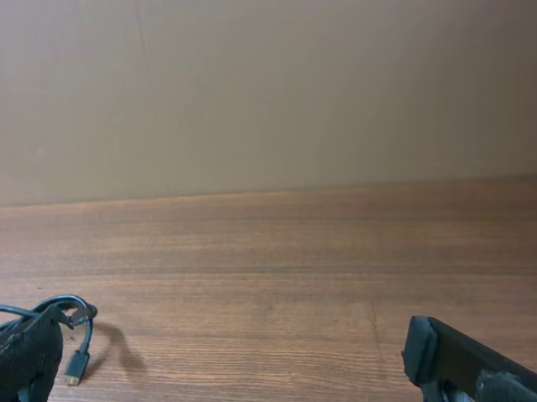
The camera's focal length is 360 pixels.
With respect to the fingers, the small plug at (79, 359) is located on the left.
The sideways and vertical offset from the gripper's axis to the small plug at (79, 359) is 0.146 meters to the left and 0.197 meters down.
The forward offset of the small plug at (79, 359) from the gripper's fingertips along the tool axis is 0.166 meters.
